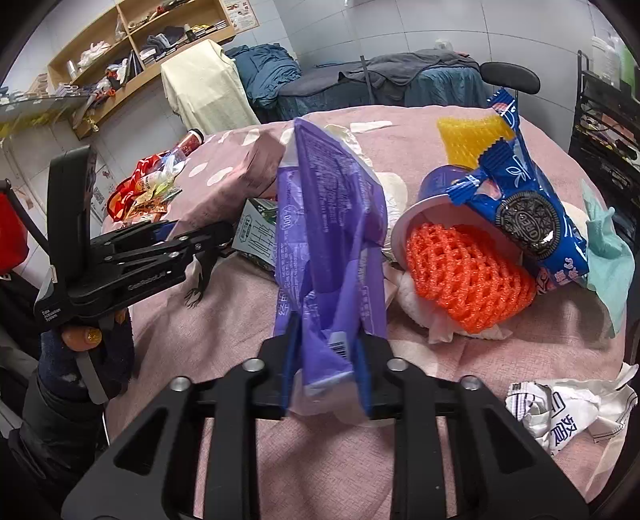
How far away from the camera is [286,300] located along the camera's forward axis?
0.11 metres

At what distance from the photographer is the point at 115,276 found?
4.27 inches

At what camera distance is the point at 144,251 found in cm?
13.0

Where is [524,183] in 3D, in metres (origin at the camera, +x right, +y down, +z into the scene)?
(0.097, -0.037, 0.086)

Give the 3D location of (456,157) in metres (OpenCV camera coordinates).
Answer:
(0.096, -0.074, 0.150)

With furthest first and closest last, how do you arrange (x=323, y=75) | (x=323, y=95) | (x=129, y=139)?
(x=129, y=139) → (x=323, y=75) → (x=323, y=95)

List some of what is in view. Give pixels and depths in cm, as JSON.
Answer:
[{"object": "purple bag", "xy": [332, 224], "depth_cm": 10.6}]

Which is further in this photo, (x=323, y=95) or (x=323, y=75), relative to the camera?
(x=323, y=75)

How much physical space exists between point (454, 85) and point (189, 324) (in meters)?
1.10

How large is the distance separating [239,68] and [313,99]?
1.32 metres

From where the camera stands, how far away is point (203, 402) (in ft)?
0.21

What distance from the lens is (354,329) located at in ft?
0.32

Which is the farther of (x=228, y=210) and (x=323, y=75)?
(x=323, y=75)

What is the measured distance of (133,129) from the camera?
1342 mm

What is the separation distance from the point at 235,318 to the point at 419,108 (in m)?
0.43

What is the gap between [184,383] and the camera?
0.210ft

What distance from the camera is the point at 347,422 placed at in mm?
105

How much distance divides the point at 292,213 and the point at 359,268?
0.133ft
